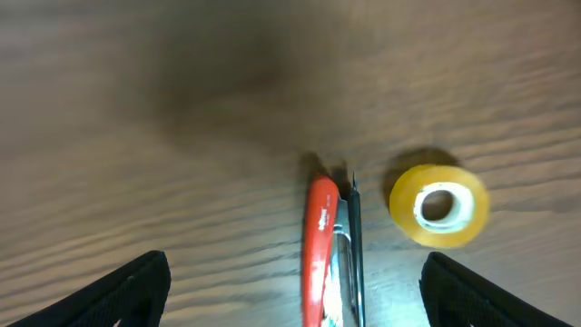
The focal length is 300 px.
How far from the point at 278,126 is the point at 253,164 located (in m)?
0.030

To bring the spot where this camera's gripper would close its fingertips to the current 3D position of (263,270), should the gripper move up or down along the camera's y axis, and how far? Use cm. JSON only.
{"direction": "down", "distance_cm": 3.9}

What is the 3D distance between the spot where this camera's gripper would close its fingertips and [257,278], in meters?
0.119

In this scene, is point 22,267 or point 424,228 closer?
point 424,228

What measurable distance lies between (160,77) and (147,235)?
0.108m

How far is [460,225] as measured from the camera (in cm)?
18.3

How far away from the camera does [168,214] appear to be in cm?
20.1

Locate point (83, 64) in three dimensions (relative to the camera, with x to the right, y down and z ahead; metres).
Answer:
(-0.140, -0.067, 0.196)

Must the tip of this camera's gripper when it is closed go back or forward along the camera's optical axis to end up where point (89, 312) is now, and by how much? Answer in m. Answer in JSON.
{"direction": "back", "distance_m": 0.034}

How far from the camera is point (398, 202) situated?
188mm

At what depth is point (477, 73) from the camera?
7.64 inches

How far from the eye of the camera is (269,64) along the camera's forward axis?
0.638 feet

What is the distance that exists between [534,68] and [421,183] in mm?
111

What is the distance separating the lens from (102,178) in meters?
0.200

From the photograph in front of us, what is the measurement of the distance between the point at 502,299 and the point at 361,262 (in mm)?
133

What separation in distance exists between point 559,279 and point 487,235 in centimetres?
5.9

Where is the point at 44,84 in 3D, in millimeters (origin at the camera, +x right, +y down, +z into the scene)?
(-167, -54, 197)

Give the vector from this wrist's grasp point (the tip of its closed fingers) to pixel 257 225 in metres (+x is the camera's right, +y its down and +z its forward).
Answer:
(-0.023, 0.008, 0.106)

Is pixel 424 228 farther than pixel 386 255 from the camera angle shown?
No

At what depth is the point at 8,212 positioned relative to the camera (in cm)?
20.2

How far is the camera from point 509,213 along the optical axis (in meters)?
0.199

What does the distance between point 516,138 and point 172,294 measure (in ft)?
0.846

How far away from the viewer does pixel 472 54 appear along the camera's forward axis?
19.3cm

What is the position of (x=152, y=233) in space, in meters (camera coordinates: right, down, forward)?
(-0.096, 0.048, 0.202)
